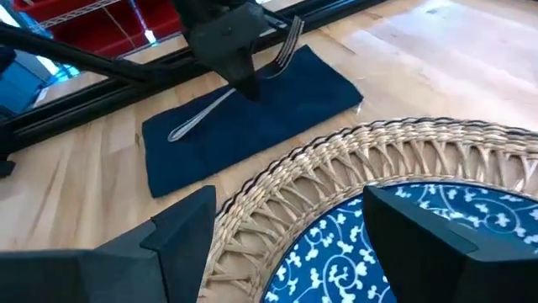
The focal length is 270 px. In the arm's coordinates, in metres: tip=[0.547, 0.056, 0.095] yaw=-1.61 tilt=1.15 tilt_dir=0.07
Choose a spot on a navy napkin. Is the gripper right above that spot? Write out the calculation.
Navy napkin: pixel (251, 126)
Where the gripper would land: (319, 278)
Offset right in the image ≈ -0.055 m
Offset up in the image ≈ 0.166 m
Image right, in the arm's axes = (cos(yaw), sin(yaw)) = (cos(-1.61), sin(-1.61)) = (-0.039, -0.999)
Image up, in the arm's axes = (-sin(yaw), cos(yaw)) = (0.999, -0.039)
Move = offset right * image right + offset up * image up = -0.055 * (-0.039, -0.999) + 0.166 * (0.999, -0.039) = (0.168, 0.048) m
Target = tip + move = (0.547, 0.056) + (0.168, 0.048) = (0.715, 0.104) m
Distance to move = sqrt(0.168^2 + 0.048^2) = 0.175 m
Lined up (within 0.02 m)? 0.175 >= 0.02, so no
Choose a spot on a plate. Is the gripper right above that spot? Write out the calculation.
Plate: pixel (346, 252)
Where the gripper would land: (319, 278)
Offset right in the image ≈ 0.019 m
Offset up in the image ≈ 0.015 m
Image right, in the arm's axes = (cos(yaw), sin(yaw)) = (cos(-1.61), sin(-1.61)) = (-0.039, -0.999)
Image up, in the arm's axes = (-sin(yaw), cos(yaw)) = (0.999, -0.039)
Move = offset right * image right + offset up * image up = 0.019 * (-0.039, -0.999) + 0.015 * (0.999, -0.039) = (0.014, -0.020) m
Target = tip + move = (0.547, 0.056) + (0.014, -0.020) = (0.561, 0.036) m
Distance to move = sqrt(0.014^2 + (-0.020)^2) = 0.024 m
Lined up (within 0.02 m)? 0.024 >= 0.02, so no
